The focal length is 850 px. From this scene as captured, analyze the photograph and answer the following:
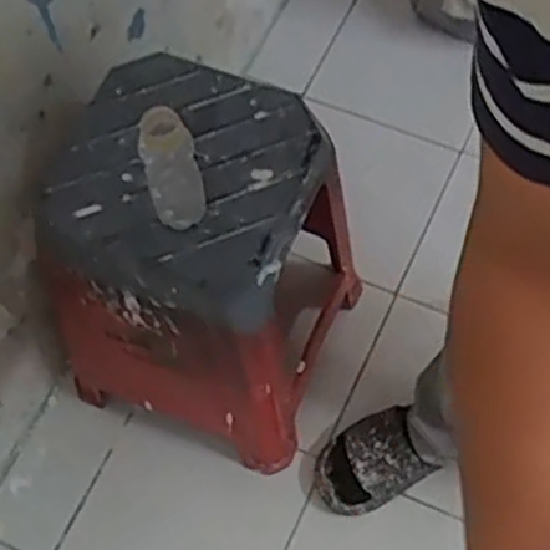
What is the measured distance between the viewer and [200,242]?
35.71 inches

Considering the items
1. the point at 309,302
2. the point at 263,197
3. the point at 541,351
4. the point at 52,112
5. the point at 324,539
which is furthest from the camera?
the point at 309,302

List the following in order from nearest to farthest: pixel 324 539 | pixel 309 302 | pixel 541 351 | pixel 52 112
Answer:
1. pixel 541 351
2. pixel 52 112
3. pixel 324 539
4. pixel 309 302

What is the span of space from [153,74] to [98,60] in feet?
0.588

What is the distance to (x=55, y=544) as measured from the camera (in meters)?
1.189

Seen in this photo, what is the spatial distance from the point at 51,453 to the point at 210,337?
0.427 metres

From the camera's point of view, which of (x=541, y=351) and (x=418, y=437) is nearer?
(x=541, y=351)

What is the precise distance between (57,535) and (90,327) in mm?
352

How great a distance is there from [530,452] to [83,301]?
70.0cm

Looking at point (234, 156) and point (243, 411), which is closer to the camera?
point (234, 156)

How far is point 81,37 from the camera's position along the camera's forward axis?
3.630 feet

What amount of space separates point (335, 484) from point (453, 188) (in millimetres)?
581

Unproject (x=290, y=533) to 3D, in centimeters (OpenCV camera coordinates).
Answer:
(2.2, 37.5, 120.3)

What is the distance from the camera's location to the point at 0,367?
1.143 m

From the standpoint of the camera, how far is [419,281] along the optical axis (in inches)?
54.98

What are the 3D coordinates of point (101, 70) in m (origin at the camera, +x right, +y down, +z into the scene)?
(-0.230, -0.268, 1.173)

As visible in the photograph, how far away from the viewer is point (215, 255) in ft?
2.920

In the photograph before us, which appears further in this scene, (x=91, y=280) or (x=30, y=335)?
(x=30, y=335)

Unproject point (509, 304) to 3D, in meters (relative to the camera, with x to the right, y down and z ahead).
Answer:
(0.110, 0.014, 0.399)

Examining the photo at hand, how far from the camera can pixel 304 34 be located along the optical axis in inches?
70.72

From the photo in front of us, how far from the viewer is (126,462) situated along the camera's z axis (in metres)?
1.264

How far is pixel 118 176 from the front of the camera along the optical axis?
0.948 meters
